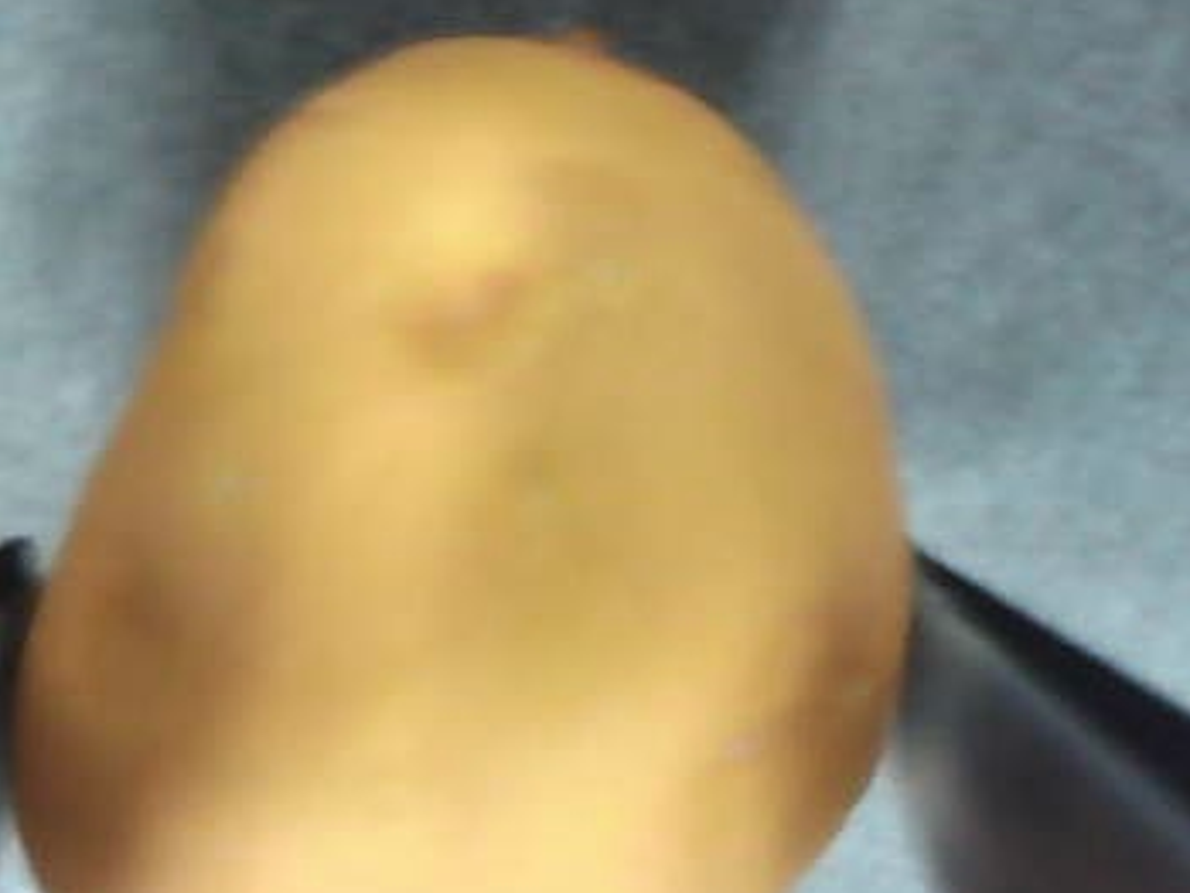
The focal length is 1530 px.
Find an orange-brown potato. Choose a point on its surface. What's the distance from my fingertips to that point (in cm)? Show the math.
Where the fingertips would meet: pixel (459, 578), depth ~ 13.4 cm
Orange-brown potato: pixel (485, 530), depth ~ 9.7 cm
Ahead = object depth - fingertip depth = 9.7 - 13.4 = -3.7 cm
Right of the fingertips ~ 0.2 cm
Down from the fingertips ~ -1.0 cm
Straight-line distance = sqrt(ahead**2 + right**2 + down**2) = sqrt((-3.7)**2 + 0.2**2 + (-1.0)**2) = 3.8 cm
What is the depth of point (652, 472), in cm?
9.9
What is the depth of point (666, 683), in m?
0.098
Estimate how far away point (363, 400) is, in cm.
10.1
